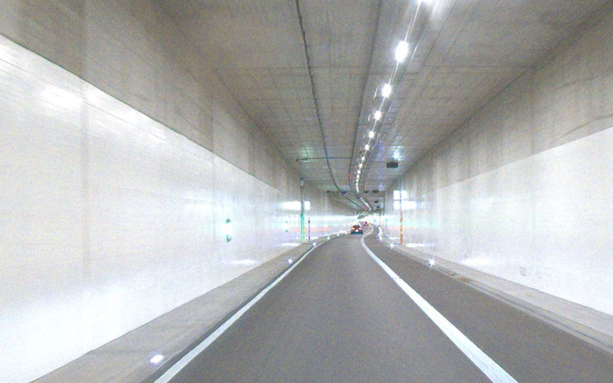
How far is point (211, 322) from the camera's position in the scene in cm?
1278

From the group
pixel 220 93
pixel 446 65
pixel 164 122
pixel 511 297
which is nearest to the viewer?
pixel 164 122

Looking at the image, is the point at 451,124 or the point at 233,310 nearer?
the point at 233,310

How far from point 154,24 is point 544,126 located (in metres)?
9.24

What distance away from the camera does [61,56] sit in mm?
9229

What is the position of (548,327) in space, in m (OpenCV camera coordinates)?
(3.62, 1.94, 12.51)

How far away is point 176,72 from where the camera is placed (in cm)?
1553

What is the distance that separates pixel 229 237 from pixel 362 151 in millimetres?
21339

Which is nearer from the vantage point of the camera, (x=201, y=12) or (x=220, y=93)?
(x=201, y=12)

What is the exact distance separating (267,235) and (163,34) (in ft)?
68.8

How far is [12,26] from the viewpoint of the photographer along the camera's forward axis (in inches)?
311

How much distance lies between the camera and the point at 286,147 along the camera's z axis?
41.2 meters

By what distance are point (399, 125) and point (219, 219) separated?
13202mm

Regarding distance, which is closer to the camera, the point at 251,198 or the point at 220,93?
the point at 220,93

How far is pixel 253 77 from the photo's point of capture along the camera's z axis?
21.4 metres

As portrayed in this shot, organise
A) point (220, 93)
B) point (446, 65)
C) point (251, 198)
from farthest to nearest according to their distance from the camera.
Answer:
point (251, 198), point (220, 93), point (446, 65)

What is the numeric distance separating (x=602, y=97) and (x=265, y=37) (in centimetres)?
649

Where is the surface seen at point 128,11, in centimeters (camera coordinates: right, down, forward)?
(-247, -237, 1211)

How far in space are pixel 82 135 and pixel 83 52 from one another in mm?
932

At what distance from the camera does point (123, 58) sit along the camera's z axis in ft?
39.1

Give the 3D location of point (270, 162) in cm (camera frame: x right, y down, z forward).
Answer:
(-151, -115, 3643)

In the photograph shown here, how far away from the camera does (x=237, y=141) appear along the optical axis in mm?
25140

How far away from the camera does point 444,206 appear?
3685 centimetres
